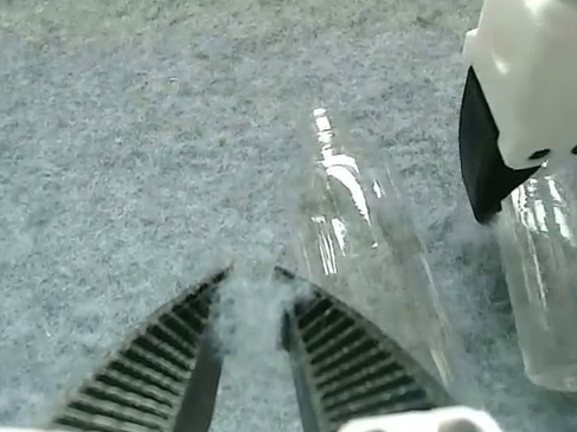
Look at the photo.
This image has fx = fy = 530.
Operator: Straight-line distance, the point at (225, 134) to the point at (254, 263)?
A. 130 mm B. 61 mm C. 279 mm
Robot: B. 61 mm
Operator: Straight-line distance, the point at (383, 229) to the point at (357, 14)?
A. 413 mm B. 214 mm C. 111 mm
Robot: C. 111 mm
Operator: Straight-line distance, the point at (153, 218) to the point at (388, 220)?
A. 59 mm B. 92 mm
Robot: B. 92 mm
Operator: camera to the point at (254, 263) distance pls
A. 202 mm B. 131 mm
Robot: A. 202 mm
